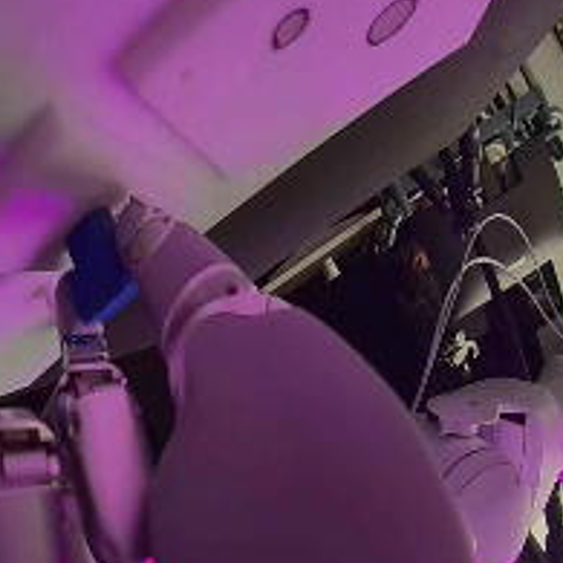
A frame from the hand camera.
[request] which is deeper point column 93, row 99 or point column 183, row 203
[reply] Point column 183, row 203
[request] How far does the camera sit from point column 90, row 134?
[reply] 9.1 cm
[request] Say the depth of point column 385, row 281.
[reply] 224.0 cm
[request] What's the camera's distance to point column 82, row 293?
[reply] 11.2 cm
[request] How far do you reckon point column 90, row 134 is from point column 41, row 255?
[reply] 4.6 cm
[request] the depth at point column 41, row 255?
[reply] 11.5 cm
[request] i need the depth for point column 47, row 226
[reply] 10.4 cm
